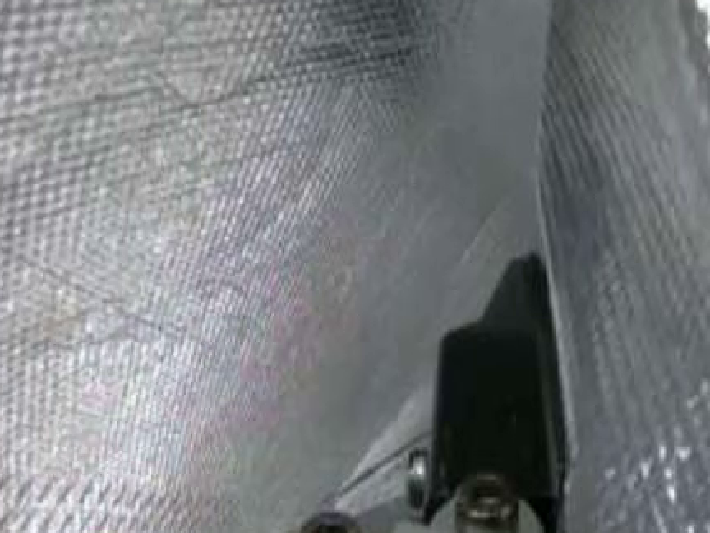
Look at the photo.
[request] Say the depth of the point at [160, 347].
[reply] Approx. 16.8 cm.
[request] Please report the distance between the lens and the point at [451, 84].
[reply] Approx. 16.0 cm.
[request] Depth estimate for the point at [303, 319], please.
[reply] Approx. 17.3 cm.
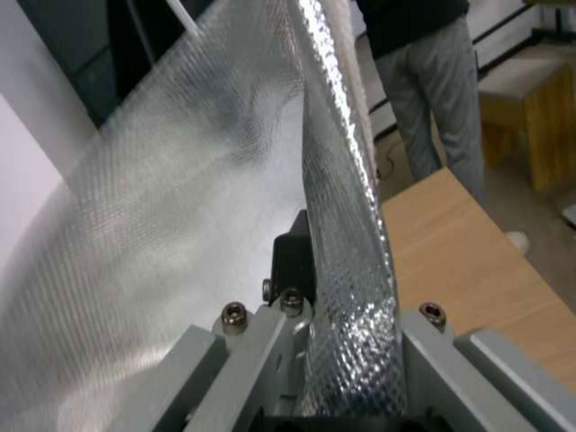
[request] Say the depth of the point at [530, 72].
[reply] Approx. 145.1 cm.
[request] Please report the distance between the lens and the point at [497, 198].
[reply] Approx. 161.1 cm.
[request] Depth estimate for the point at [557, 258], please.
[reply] Approx. 123.2 cm.
